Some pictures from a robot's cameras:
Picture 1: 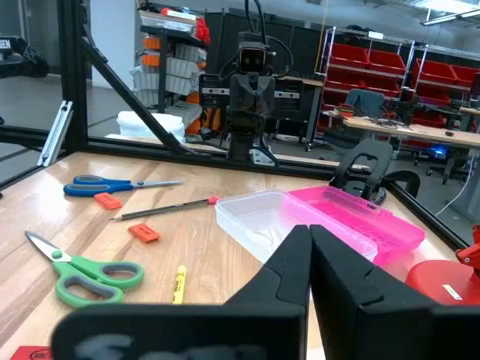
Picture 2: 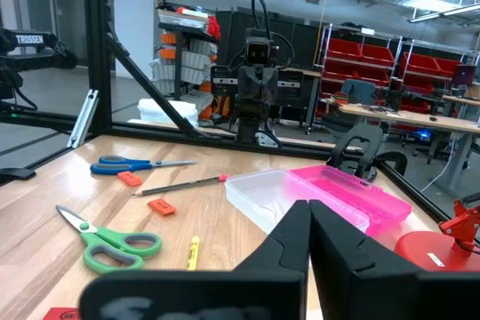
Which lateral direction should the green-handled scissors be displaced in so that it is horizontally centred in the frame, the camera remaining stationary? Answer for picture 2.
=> Right
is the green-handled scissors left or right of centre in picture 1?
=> Left
